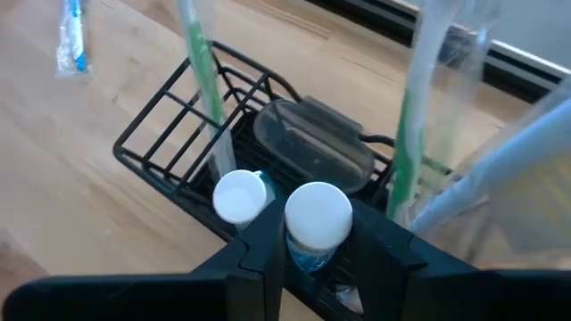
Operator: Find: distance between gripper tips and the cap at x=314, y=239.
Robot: It's 2.3 cm.
